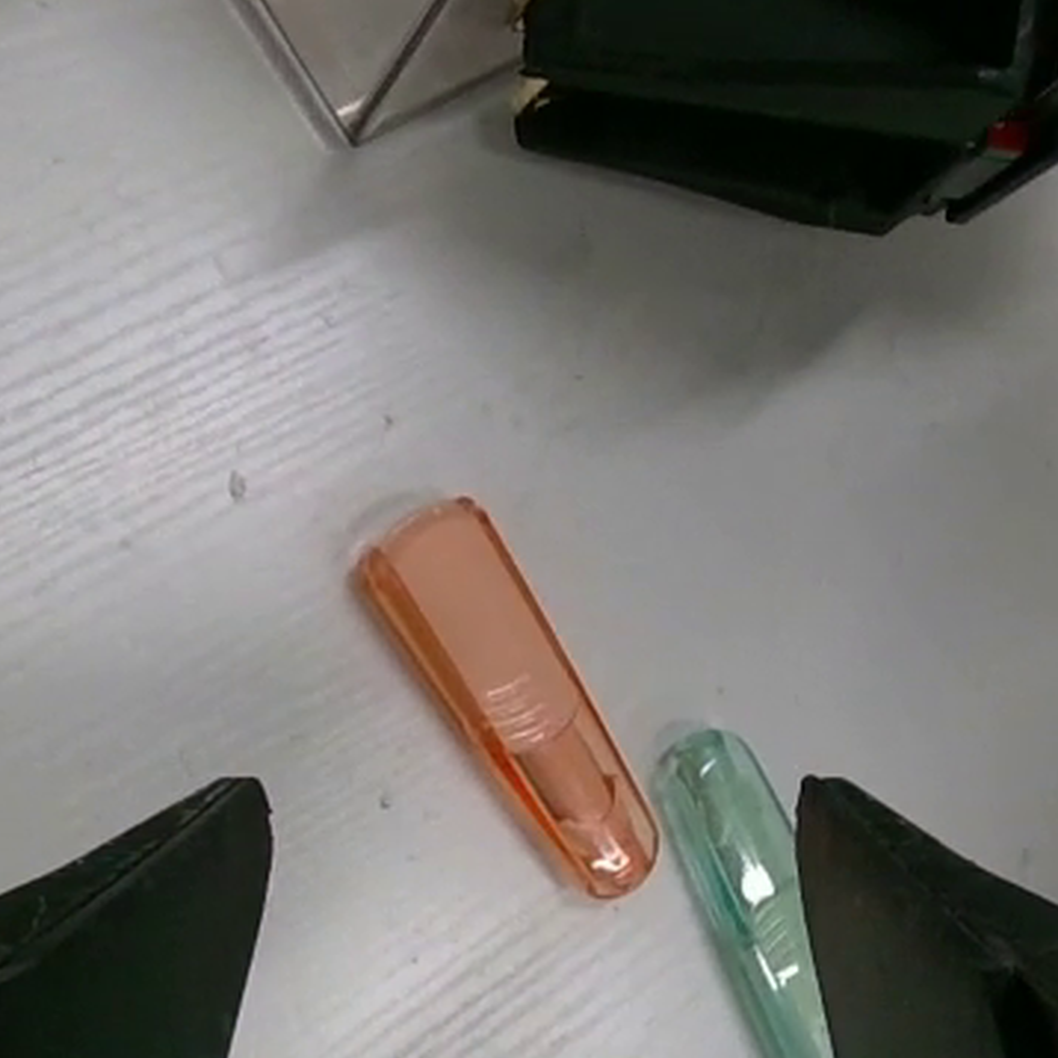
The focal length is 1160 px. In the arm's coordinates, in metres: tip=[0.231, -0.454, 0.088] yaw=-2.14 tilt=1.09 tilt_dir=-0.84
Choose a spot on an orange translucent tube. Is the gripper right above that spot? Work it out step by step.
Orange translucent tube: at (447, 586)
Where the gripper would land: (355, 812)
Offset right in the picture ≈ 0.013 m
Offset up in the picture ≈ 0.041 m
Picture right, in the arm's axes = (cos(yaw), sin(yaw)) = (cos(-2.14), sin(-2.14)) = (-0.539, -0.842)
Picture up, in the arm's axes = (-sin(yaw), cos(yaw)) = (0.842, -0.539)
Move = offset right * picture right + offset up * picture up = 0.013 * (-0.539, -0.842) + 0.041 * (0.842, -0.539) = (0.028, -0.033) m
Target = tip + move = (0.231, -0.454) + (0.028, -0.033) = (0.259, -0.487) m
Distance to move = sqrt(0.028^2 + (-0.033)^2) = 0.043 m
Lined up (within 0.02 m)? 0.043 >= 0.02, so no
